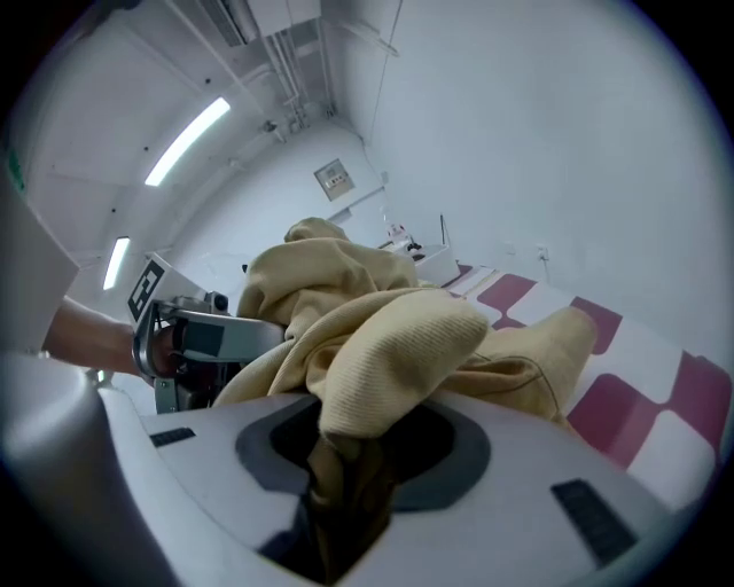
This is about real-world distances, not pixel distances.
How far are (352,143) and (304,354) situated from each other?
3.280 metres

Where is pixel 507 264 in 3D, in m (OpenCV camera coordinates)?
(1.135, -0.271, 1.149)

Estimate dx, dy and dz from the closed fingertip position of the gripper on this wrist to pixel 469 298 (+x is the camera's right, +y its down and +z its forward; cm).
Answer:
(18.1, -5.2, 15.9)

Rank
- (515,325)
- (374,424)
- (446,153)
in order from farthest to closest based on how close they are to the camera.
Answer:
(446,153) → (515,325) → (374,424)

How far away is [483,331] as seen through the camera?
0.066 metres

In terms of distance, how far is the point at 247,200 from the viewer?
2.349 metres

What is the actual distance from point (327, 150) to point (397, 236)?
2.768m

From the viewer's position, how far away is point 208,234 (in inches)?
95.43

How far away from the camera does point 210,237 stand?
2.453 meters

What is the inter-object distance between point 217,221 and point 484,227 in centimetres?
386.8

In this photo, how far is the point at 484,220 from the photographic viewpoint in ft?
3.764

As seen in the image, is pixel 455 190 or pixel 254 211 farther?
pixel 254 211

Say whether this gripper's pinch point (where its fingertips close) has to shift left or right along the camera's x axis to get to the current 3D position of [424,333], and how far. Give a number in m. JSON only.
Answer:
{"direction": "right", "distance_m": 0.030}

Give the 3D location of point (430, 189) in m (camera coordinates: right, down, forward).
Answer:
(0.668, -1.112, 1.549)

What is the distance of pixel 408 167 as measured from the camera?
5.331 ft

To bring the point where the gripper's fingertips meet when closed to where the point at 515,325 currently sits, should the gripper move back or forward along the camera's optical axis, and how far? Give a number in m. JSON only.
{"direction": "forward", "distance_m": 0.064}

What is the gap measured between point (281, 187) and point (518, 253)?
3171 mm

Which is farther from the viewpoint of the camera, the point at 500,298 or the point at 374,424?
the point at 500,298

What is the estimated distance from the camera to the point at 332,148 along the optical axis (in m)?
2.230

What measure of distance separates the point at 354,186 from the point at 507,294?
2.880 metres

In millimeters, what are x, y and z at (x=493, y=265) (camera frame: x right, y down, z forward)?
(1138, -291, 1323)

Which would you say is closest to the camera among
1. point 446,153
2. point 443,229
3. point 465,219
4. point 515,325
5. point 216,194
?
point 515,325

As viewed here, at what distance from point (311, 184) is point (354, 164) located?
756mm

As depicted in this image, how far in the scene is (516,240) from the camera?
3.100 ft

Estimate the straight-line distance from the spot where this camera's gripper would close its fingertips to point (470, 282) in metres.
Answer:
0.297

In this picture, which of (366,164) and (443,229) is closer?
(443,229)

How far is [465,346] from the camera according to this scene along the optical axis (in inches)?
2.59
